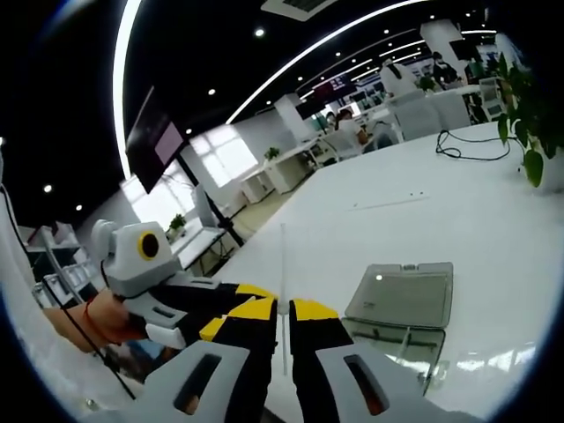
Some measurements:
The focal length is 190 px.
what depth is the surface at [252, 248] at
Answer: About 0.759 m.
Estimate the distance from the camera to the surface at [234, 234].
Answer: Depth: 1.016 m.
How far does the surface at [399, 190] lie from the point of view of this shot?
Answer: 0.500 m, roughly.
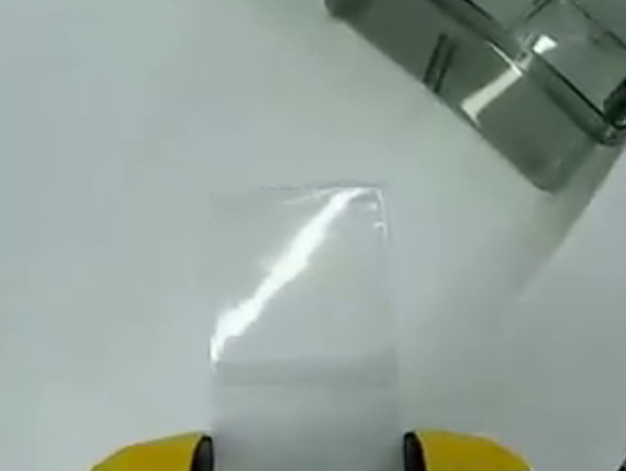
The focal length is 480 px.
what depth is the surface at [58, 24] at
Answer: About 0.169 m.
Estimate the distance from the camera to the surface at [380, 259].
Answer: Depth: 0.141 m.
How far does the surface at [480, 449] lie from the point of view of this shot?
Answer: 0.095 m, roughly.
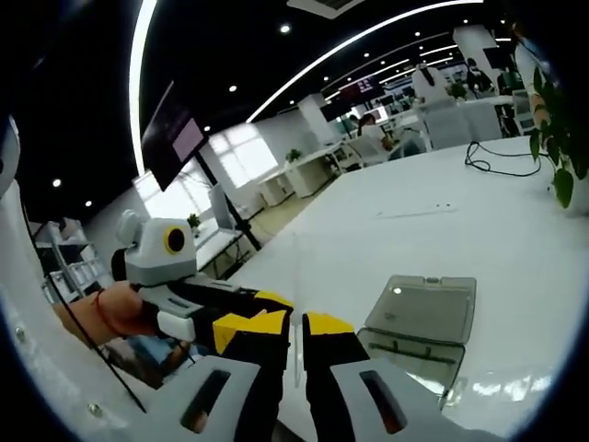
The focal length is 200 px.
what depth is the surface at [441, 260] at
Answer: About 0.301 m.
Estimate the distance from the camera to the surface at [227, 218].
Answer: Depth: 0.877 m.
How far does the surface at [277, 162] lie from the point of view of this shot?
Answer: 5.654 m, roughly.
